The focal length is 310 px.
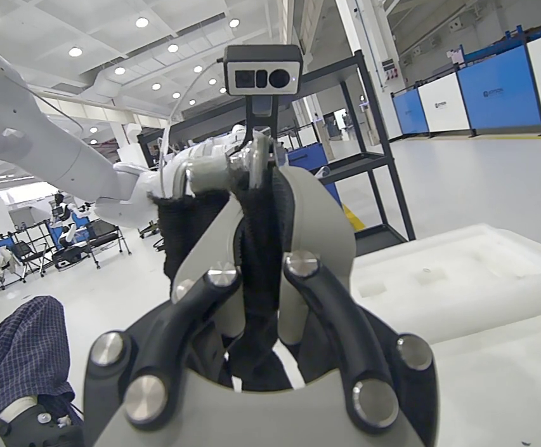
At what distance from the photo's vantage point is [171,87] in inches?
243.61

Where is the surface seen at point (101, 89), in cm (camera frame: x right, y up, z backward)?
(-342.1, 265.1, -579.3)

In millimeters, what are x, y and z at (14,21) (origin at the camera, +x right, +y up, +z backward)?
(-3422, 2648, -3593)

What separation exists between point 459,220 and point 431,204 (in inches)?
18.57

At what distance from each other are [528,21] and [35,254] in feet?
28.215

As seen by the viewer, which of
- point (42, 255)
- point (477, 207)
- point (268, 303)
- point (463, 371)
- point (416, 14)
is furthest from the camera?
point (416, 14)

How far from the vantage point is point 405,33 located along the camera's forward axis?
604.9 centimetres

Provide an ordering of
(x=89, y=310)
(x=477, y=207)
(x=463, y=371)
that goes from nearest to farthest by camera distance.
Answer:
(x=463, y=371) < (x=477, y=207) < (x=89, y=310)

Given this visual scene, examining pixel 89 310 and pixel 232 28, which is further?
pixel 232 28

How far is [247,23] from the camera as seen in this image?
5791mm

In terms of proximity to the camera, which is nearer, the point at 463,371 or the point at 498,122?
the point at 463,371

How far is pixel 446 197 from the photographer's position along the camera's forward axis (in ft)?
8.672

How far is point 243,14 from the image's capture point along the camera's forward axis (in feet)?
18.151

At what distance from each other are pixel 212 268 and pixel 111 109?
23.296 ft

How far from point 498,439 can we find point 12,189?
24.249ft

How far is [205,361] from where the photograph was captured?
0.085 metres

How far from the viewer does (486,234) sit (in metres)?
0.506

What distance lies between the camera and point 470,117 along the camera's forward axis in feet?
14.391

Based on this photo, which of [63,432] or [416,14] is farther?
[416,14]

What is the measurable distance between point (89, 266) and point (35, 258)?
3.054ft

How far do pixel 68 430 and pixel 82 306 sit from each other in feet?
9.630

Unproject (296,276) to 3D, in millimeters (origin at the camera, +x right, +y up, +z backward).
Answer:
(7, -15, -88)

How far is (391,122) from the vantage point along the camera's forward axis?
5525 mm
